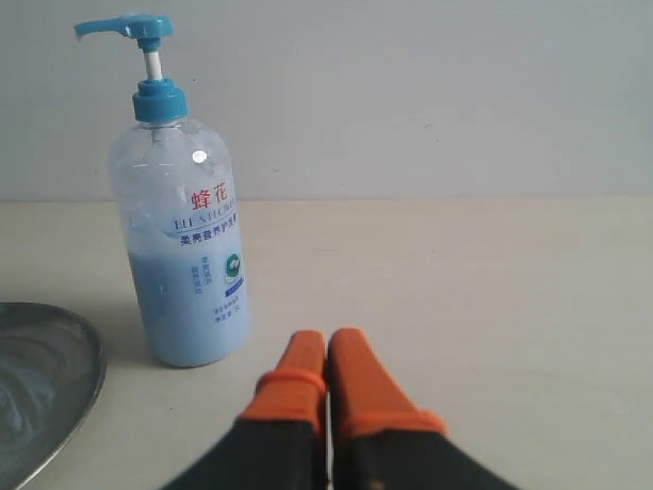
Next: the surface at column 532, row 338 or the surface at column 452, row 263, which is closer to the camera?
the surface at column 532, row 338
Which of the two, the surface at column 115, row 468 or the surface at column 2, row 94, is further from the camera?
the surface at column 2, row 94
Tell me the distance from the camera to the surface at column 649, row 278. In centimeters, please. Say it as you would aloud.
fifty-one centimetres
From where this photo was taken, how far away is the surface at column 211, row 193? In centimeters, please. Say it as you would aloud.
thirty-six centimetres
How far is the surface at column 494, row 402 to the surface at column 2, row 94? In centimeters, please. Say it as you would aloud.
sixty-six centimetres
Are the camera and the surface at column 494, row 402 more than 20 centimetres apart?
yes
